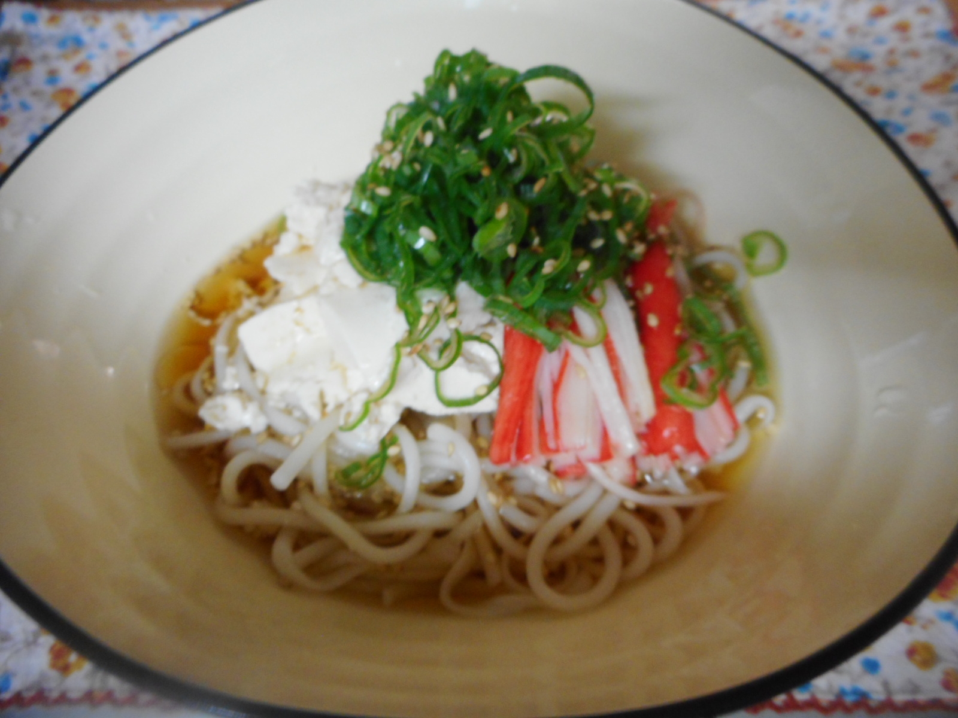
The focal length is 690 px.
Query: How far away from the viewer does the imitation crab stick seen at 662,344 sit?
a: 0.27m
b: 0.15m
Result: b
